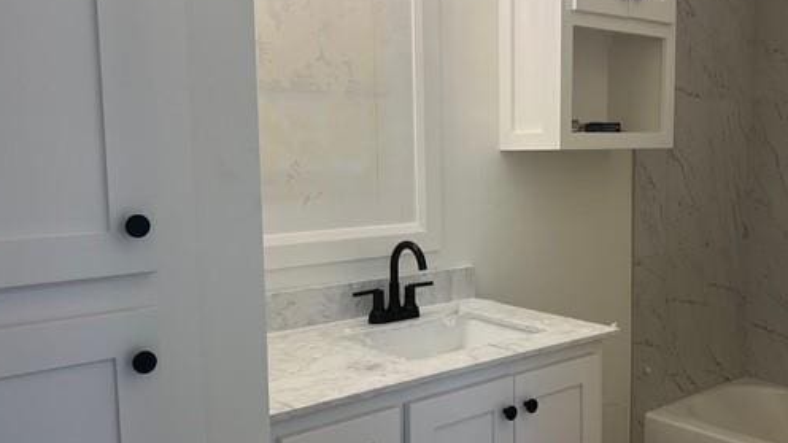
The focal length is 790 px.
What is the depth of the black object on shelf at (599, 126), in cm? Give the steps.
Endpoints: (583, 127), (621, 126)
True size ≈ 12.5 cm
Size in the image = √((621 − 583)² + (127 − 126)²) = 38 px
Distance from the camera = focal length × true size ÷ size in the image = 790 × 12.5 ÷ 38 = 259.9 cm
